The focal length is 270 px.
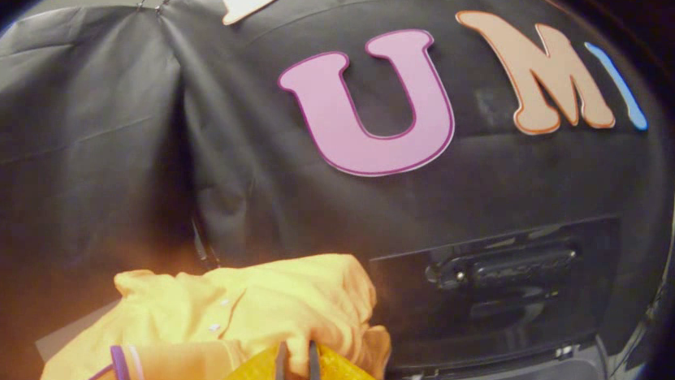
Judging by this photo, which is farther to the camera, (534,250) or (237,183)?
(237,183)

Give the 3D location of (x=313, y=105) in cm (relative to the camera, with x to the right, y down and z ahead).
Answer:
(-4.1, -18.8, 48.5)

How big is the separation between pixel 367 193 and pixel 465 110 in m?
0.253

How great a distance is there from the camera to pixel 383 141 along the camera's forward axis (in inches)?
18.19

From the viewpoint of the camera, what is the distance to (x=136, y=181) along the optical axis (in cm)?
41.6

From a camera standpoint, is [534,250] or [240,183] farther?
[240,183]

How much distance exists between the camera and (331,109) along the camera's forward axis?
18.74 inches

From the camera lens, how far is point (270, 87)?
50.2 centimetres

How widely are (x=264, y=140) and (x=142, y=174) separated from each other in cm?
26.4

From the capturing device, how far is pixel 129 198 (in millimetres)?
401

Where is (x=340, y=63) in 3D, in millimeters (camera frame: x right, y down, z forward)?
(14, -270, 440)

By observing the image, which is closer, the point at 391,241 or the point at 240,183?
the point at 391,241

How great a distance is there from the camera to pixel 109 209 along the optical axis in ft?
1.185

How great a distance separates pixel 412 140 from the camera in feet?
1.450

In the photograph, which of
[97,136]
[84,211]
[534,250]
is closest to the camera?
[534,250]

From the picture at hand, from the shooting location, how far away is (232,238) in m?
0.564

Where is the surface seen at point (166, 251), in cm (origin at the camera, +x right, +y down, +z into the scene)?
(-36.4, 13.5, 46.9)

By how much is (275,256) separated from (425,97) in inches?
19.04

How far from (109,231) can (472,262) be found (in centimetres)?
57.6

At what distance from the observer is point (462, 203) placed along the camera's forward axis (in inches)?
17.27

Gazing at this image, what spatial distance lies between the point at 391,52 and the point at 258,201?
435mm

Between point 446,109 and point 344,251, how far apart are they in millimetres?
372

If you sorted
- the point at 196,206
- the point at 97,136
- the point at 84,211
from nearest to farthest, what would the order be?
the point at 84,211 < the point at 97,136 < the point at 196,206
